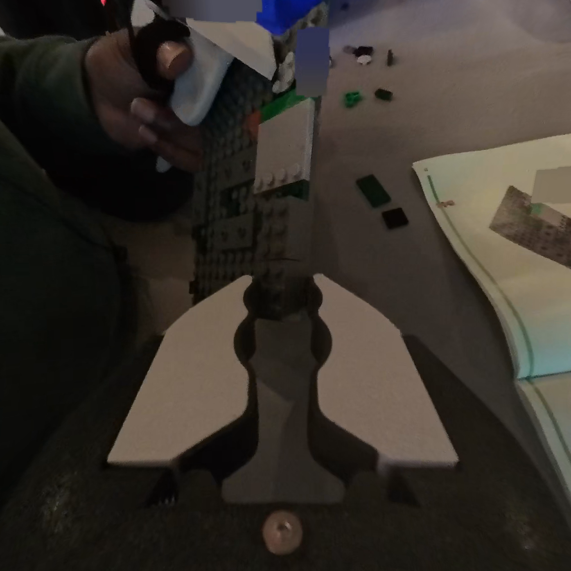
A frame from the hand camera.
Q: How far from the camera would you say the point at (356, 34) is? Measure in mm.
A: 417 millimetres from the camera.
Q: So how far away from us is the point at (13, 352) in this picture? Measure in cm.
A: Roughly 16.5 centimetres.
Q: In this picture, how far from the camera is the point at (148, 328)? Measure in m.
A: I'd say 0.246 metres.
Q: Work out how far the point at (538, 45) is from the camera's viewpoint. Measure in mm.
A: 359 millimetres.
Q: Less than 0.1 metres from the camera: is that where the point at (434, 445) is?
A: Yep
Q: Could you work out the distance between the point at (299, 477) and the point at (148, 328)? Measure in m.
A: The distance is about 0.149 metres.
